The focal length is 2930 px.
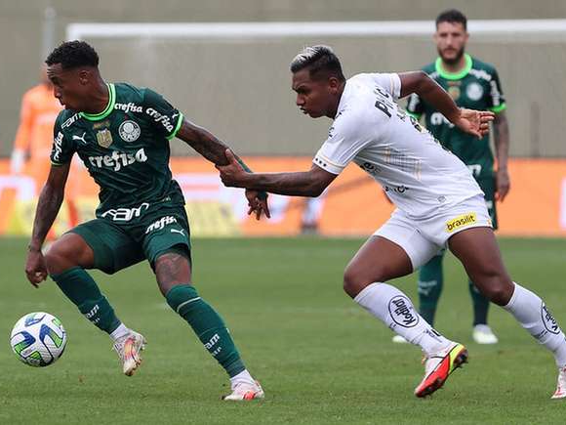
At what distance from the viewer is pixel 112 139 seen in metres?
17.6

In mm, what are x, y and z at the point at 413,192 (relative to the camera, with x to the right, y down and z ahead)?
(772, -116, 17328)

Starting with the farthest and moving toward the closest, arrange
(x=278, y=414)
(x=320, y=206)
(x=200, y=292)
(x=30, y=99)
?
(x=320, y=206) > (x=30, y=99) > (x=200, y=292) > (x=278, y=414)

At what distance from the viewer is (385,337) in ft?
80.6

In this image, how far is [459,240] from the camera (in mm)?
17109

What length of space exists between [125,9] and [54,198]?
155ft

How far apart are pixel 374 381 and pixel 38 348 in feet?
8.09

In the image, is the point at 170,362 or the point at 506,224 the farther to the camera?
the point at 506,224

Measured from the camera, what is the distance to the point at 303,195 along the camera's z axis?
16844 mm

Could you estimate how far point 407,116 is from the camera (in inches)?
679

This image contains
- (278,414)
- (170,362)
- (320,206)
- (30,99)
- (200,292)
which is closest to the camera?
(278,414)

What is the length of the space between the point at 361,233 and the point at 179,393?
30.2 metres

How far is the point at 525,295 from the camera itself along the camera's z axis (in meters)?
17.2

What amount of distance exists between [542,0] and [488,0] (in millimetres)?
1155

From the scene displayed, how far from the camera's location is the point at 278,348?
75.0 ft

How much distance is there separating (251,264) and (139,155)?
2056 centimetres

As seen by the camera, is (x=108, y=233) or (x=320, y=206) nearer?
(x=108, y=233)

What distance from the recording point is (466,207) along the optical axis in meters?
17.2

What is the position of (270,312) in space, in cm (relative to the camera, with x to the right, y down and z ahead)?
(-12, 96, 2820)

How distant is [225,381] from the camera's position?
18.9 meters

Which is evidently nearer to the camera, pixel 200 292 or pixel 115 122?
pixel 115 122

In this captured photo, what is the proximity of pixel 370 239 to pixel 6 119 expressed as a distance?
1919 inches

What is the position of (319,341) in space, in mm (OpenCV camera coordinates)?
(299, 1051, 23875)
